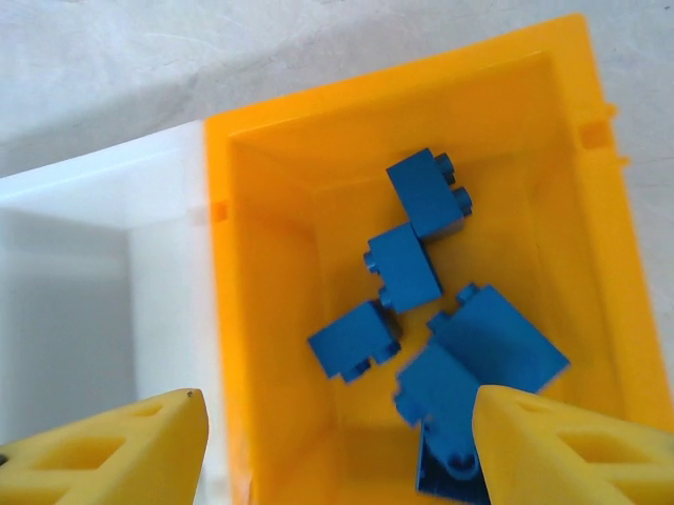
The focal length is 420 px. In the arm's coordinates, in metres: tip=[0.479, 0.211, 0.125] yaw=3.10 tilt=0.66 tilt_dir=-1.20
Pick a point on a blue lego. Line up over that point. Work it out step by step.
Blue lego: at (396, 257)
Spot straight below the gripper: (404, 360)
Gap right in the image ≈ 0.002 m
Gap up in the image ≈ 0.043 m
Image right, in the arm's axes = (cos(yaw), sin(yaw)) = (cos(3.10), sin(3.10)) = (-0.999, 0.042)
Image up, in the arm's axes = (-sin(yaw), cos(yaw)) = (-0.042, -0.999)
Move = gap right × image right + gap up × image up = 0.002 × (-0.999, 0.042) + 0.043 × (-0.042, -0.999) = (-0.004, -0.043) m
Target = tip + move = (0.479, 0.211) + (-0.004, -0.043) = (0.475, 0.168) m
Length of the move = √((-0.004)² + (-0.043)²) = 0.043 m
Lined up already (within 0.02 m)? 0.043 ≥ 0.02, so no
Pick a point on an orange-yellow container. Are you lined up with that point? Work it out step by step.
Orange-yellow container: at (513, 104)
Spot straight below the gripper: (404, 360)
Gap right in the image ≈ 0.046 m
Gap up in the image ≈ 0.090 m
Image right, in the arm's axes = (cos(yaw), sin(yaw)) = (cos(3.10), sin(3.10)) = (-0.999, 0.042)
Image up, in the arm's axes = (-sin(yaw), cos(yaw)) = (-0.042, -0.999)
Move = gap right × image right + gap up × image up = 0.046 × (-0.999, 0.042) + 0.090 × (-0.042, -0.999) = (-0.050, -0.088) m
Target = tip + move = (0.479, 0.211) + (-0.050, -0.088) = (0.429, 0.123) m
Length of the move = √((-0.050)² + (-0.088)²) = 0.101 m
Lined up (within 0.02 m)? 0.101 ≥ 0.02, so no
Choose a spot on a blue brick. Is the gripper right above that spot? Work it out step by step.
Blue brick: at (488, 336)
Spot straight below the gripper: (404, 360)
Gap right in the image ≈ 0.035 m
Gap up in the image ≈ 0.012 m
Image right, in the arm's axes = (cos(yaw), sin(yaw)) = (cos(3.10), sin(3.10)) = (-0.999, 0.042)
Image up, in the arm's axes = (-sin(yaw), cos(yaw)) = (-0.042, -0.999)
Move = gap right × image right + gap up × image up = 0.035 × (-0.999, 0.042) + 0.012 × (-0.042, -0.999) = (-0.035, -0.011) m
Target = tip + move = (0.479, 0.211) + (-0.035, -0.011) = (0.444, 0.200) m
Length of the move = √((-0.035)² + (-0.011)²) = 0.037 m
Lined up (within 0.02 m)? 0.037 ≥ 0.02, so no
